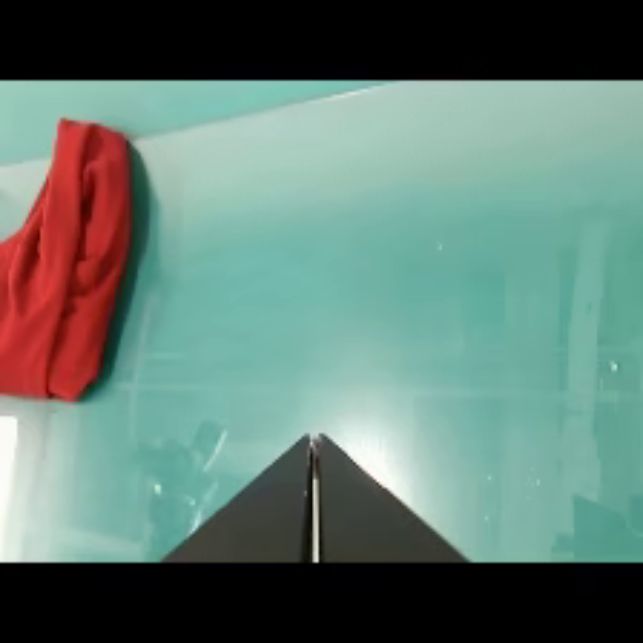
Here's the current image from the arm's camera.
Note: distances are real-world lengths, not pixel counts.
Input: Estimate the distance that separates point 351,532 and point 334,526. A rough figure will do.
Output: 1cm
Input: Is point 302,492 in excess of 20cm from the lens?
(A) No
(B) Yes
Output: (A) No
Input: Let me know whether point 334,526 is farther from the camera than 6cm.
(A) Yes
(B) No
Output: (A) Yes
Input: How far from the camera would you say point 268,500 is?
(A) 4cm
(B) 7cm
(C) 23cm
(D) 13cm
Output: (D) 13cm
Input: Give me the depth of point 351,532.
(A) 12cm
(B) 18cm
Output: (A) 12cm
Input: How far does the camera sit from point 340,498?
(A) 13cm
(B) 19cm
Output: (A) 13cm
